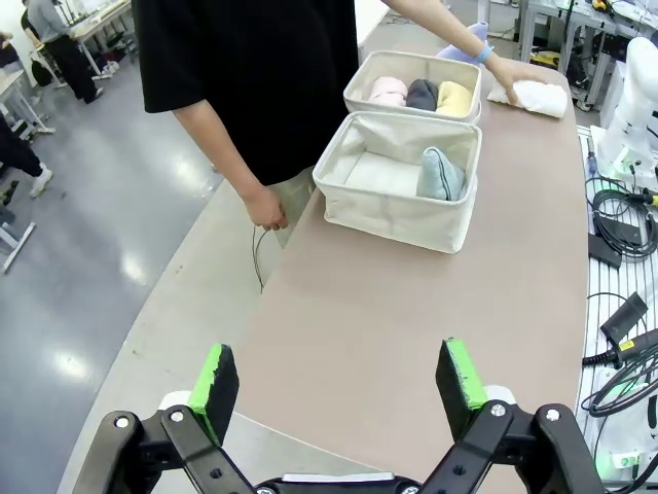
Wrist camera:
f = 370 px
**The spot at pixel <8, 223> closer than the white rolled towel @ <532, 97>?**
No

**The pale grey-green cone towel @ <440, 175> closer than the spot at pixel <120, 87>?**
Yes

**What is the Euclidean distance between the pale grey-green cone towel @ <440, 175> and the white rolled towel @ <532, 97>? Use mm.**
501 millimeters

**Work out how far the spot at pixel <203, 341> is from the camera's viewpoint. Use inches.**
62.6 inches

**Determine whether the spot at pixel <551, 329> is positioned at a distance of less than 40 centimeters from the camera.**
No

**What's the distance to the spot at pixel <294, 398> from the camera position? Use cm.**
57.3 centimeters

